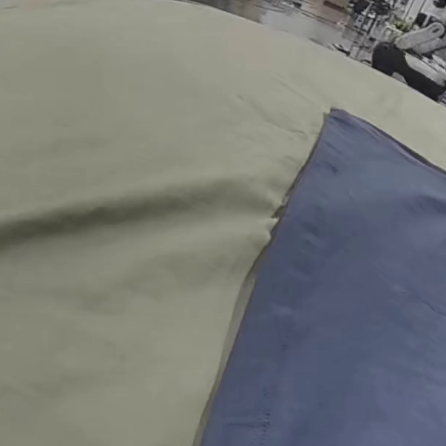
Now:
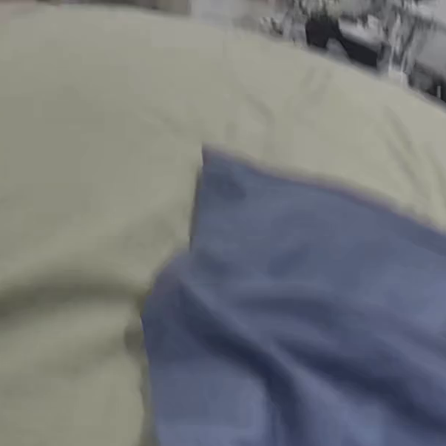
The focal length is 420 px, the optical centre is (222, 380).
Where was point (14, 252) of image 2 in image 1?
[103, 180]
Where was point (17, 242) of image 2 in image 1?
[106, 173]
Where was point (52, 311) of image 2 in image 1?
[139, 237]
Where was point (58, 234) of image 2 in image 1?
[148, 173]
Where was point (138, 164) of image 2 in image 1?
[227, 132]
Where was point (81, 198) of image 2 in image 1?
[172, 148]
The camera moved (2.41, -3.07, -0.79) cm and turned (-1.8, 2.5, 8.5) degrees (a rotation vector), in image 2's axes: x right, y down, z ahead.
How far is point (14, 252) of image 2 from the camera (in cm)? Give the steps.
Same point in image 1: (103, 180)
Lens distortion: too large to triangulate
Depth ≈ 19.5 cm
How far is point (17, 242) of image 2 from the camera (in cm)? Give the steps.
Same point in image 1: (106, 173)
Lens distortion: too large to triangulate
Depth ≈ 20.0 cm
